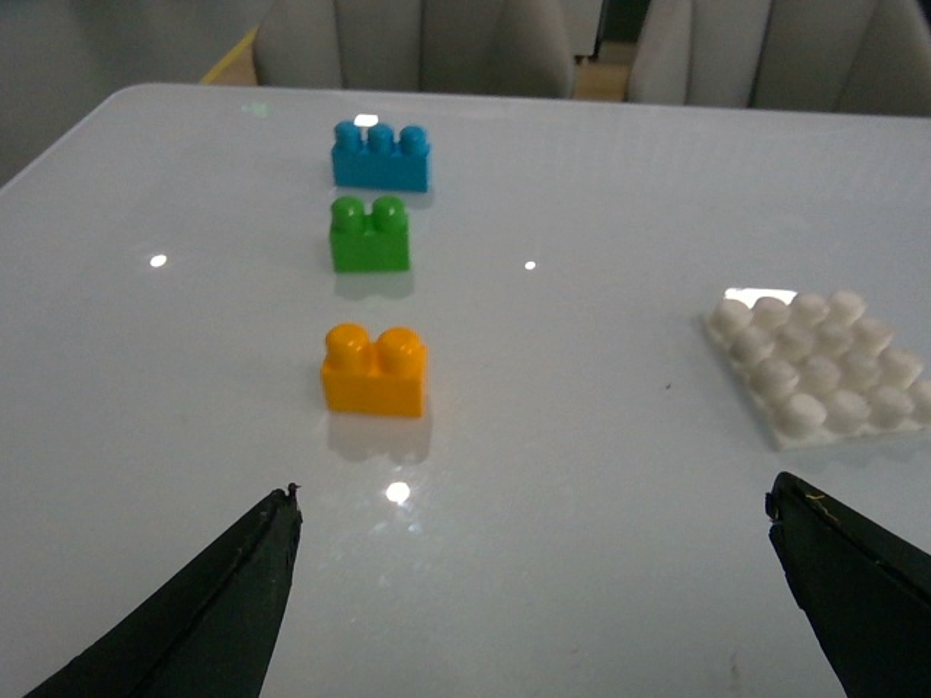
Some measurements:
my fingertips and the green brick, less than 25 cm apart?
no
